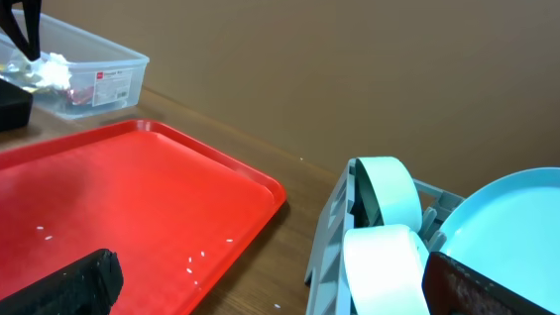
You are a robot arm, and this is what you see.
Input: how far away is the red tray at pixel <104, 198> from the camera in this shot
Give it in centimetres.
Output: 37.0
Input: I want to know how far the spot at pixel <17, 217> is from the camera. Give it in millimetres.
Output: 308
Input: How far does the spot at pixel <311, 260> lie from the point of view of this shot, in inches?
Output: 15.1
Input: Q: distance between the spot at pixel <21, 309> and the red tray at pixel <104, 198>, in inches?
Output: 13.8
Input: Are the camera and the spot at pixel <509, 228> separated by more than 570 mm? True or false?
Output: false
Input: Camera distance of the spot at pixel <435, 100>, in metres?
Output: 0.544
